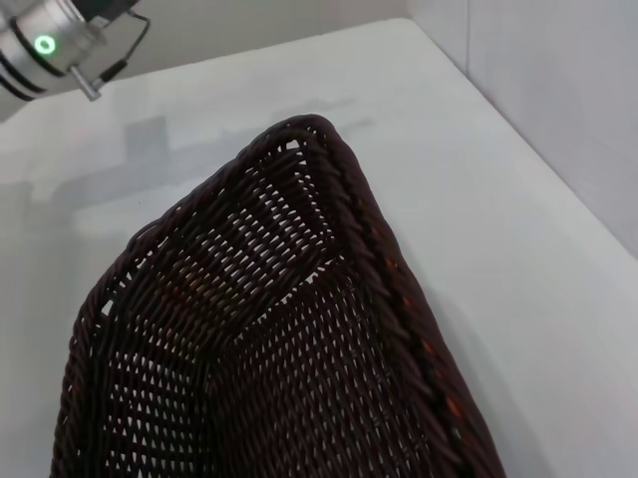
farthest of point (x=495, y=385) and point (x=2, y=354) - Point (x=2, y=354)
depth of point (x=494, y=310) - 43.2 cm
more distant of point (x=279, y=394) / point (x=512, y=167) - Point (x=512, y=167)
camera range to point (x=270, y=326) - 42.6 cm
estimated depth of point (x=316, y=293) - 42.5 cm
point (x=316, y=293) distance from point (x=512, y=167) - 23.9 cm
